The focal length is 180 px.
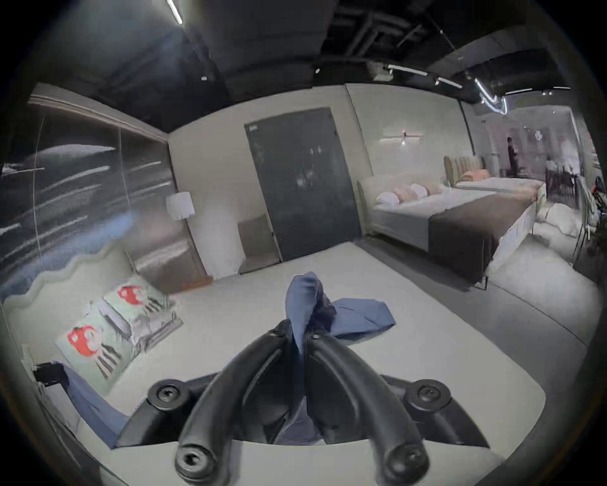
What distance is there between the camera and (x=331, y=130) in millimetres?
2563

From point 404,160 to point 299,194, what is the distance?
6.885 feet

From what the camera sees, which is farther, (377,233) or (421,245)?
(377,233)

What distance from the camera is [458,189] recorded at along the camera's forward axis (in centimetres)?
258.6

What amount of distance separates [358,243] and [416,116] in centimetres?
296.7

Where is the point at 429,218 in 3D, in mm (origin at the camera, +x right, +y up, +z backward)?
(1223, 248, -1456)

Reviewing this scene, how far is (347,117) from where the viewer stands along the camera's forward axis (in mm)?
2525

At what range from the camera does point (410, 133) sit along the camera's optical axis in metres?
2.670

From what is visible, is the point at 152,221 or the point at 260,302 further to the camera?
the point at 152,221

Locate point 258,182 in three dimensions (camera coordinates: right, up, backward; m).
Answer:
(-0.695, 0.956, -2.635)

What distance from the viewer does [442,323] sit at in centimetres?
42.3

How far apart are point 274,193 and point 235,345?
2.431 metres

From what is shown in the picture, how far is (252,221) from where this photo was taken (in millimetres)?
2057

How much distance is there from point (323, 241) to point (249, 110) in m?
2.523

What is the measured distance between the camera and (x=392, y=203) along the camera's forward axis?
2.358 metres

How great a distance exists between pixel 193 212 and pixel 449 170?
481.1cm

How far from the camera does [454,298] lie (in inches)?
41.20

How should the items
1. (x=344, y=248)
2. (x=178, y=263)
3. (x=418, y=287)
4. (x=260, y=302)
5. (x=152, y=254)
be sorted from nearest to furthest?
(x=418, y=287) < (x=260, y=302) < (x=344, y=248) < (x=152, y=254) < (x=178, y=263)

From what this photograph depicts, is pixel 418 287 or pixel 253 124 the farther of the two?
pixel 253 124

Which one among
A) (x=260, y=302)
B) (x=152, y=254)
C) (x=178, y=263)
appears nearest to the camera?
(x=260, y=302)

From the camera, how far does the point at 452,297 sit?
106.5cm

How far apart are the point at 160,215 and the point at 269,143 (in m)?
1.927

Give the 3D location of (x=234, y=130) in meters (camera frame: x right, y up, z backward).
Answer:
(-1.102, 1.815, -2.365)
